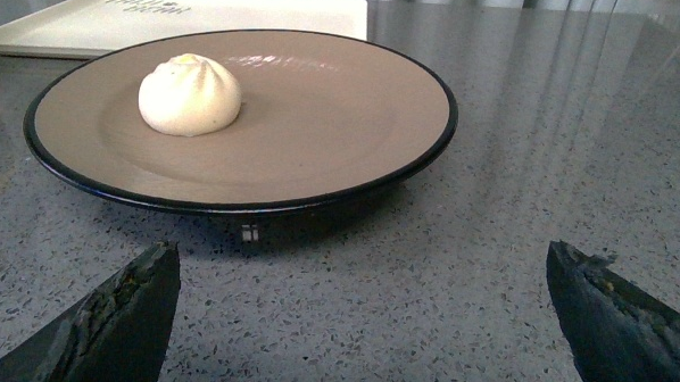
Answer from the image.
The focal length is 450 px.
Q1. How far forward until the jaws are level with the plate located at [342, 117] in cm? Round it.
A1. 18 cm

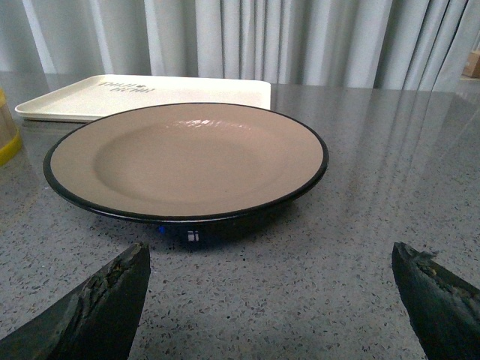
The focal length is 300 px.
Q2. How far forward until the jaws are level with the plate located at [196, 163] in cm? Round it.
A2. 18 cm

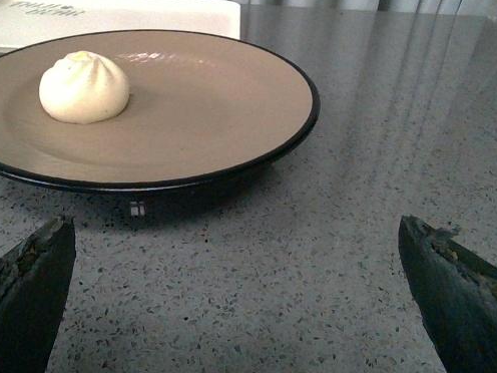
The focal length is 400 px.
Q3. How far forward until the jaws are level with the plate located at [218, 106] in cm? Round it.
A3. 18 cm

